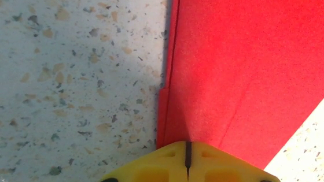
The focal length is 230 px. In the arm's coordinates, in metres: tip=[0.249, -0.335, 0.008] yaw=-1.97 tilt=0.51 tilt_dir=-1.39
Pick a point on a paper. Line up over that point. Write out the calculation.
Paper: pixel (255, 49)
Spot straight below the gripper: (186, 152)
Offset right in the image: about 0.032 m
Offset up in the image: about 0.042 m
Image right, in the arm's axes = (cos(yaw), sin(yaw)) = (cos(-1.97), sin(-1.97)) = (-0.389, -0.921)
Image up, in the arm's axes = (-sin(yaw), cos(yaw)) = (0.921, -0.389)
Move = offset right * image right + offset up * image up = 0.032 * (-0.389, -0.921) + 0.042 * (0.921, -0.389) = (0.026, -0.046) m
New position = tip + move = (0.249, -0.335) + (0.026, -0.046) = (0.275, -0.381) m
Length of the move = sqrt(0.026^2 + (-0.046)^2) = 0.053 m
Lined up already (within 0.02 m)? 0.053 >= 0.02, so no
